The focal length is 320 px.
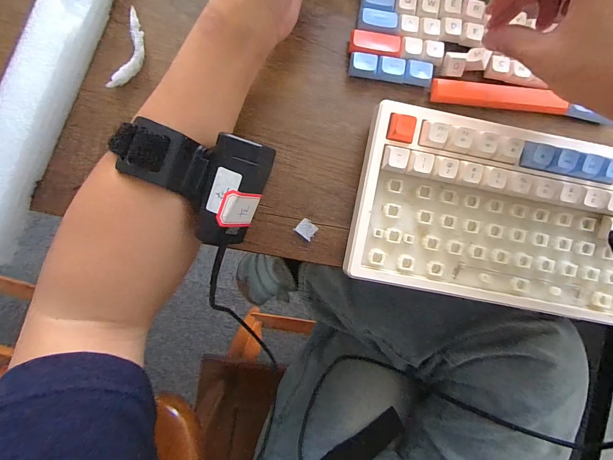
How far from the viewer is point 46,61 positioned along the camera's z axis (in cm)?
22.4

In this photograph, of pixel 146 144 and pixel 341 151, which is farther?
pixel 341 151

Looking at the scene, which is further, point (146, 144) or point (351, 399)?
point (351, 399)

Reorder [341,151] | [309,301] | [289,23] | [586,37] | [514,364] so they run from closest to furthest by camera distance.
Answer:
[586,37], [289,23], [341,151], [514,364], [309,301]

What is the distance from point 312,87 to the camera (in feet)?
0.88

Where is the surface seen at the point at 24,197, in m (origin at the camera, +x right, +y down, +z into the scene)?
(-0.217, -0.025, 0.246)

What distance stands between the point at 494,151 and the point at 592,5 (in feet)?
0.30

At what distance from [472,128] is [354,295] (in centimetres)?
29.6

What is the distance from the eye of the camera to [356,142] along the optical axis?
26.6cm

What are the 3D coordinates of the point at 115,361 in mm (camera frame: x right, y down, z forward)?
(-117, 81, 196)

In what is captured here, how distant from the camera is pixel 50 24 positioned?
0.22 metres

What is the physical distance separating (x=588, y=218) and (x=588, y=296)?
6.6 cm

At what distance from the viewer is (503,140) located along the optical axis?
233 mm

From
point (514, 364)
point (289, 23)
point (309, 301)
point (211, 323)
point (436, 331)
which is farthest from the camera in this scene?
point (211, 323)

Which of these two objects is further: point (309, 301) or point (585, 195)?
point (309, 301)

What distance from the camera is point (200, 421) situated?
0.53 metres

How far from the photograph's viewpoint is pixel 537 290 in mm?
262

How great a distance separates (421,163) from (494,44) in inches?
3.83

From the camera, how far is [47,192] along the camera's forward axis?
257 mm

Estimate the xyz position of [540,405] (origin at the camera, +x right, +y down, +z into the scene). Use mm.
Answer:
(245, 183, 335)

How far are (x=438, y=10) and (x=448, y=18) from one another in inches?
0.41

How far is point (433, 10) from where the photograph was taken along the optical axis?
26.2 cm

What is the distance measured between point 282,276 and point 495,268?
0.36 meters
